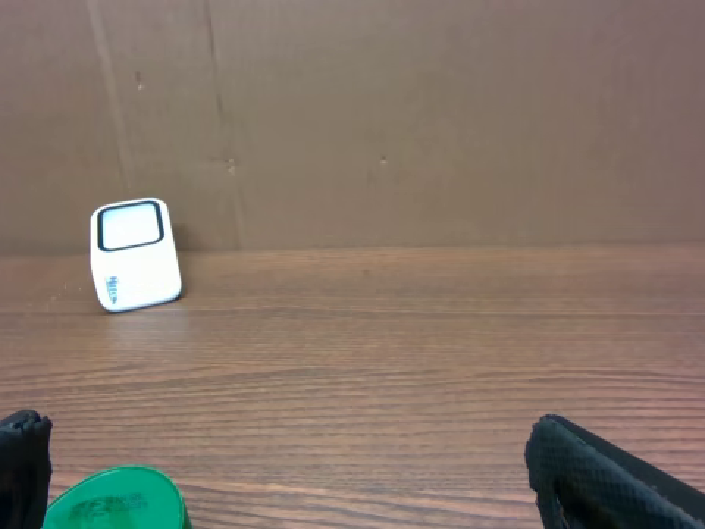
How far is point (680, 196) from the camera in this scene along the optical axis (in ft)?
1.941

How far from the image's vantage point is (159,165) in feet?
1.959

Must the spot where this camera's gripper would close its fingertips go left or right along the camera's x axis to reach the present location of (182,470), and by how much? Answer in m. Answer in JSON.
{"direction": "left", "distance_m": 0.105}

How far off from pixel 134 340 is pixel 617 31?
1.917 ft

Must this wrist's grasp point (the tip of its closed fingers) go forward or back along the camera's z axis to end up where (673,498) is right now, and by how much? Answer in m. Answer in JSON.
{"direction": "back", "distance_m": 0.027}

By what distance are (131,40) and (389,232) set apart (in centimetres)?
39.1

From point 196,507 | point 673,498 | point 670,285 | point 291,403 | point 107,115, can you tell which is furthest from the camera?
point 107,115

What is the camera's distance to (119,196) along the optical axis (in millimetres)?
618

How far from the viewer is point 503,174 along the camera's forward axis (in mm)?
587

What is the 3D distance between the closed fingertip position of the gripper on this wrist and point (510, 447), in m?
0.281

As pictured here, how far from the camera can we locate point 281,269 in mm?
588

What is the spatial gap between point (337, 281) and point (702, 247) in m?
0.440

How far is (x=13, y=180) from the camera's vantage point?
0.616 metres

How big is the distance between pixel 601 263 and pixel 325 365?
1.180 ft

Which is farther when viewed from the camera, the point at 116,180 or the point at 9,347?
the point at 116,180

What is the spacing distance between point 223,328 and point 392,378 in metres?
0.179

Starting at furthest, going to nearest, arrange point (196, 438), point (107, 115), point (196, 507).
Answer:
point (107, 115) > point (196, 438) > point (196, 507)

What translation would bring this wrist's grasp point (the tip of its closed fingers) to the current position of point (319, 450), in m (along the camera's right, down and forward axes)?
(-0.013, 0.094, 0.235)

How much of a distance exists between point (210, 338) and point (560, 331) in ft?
1.072

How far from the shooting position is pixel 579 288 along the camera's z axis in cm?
52.6

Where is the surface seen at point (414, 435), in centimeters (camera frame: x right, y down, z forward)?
(4.3, 12.1, 34.2)

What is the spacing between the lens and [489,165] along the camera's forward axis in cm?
58.3

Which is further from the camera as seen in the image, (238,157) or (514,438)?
(238,157)

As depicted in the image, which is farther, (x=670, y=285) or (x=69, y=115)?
(x=69, y=115)

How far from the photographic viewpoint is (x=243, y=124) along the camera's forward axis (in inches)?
22.49

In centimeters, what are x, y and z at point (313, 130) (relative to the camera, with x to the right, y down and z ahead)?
(-4.8, -16.2, 57.2)

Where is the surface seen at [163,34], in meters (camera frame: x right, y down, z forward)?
(-0.219, -0.268, 0.530)
